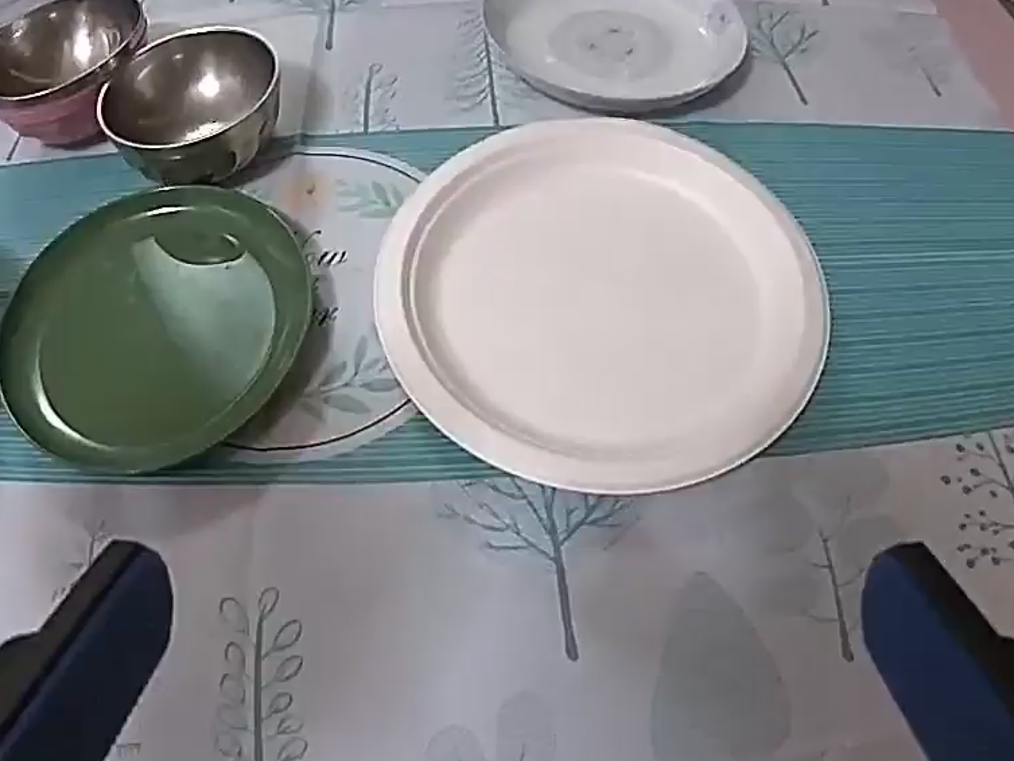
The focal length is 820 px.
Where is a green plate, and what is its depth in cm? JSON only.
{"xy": [159, 319], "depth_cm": 40.0}
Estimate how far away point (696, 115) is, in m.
0.502
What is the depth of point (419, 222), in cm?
42.2
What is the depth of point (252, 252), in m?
0.418
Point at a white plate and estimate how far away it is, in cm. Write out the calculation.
Location: (599, 307)
Opposite edges: (375, 307), (827, 307)
Apparent span = 827 - 375 = 452 px
Real span ≈ 22.5 cm
Depth = focal length · real span / apparent span = 820 · 22.5 / 452 = 40.8 cm
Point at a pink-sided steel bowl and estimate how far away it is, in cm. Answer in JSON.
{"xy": [46, 70], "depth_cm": 47.1}
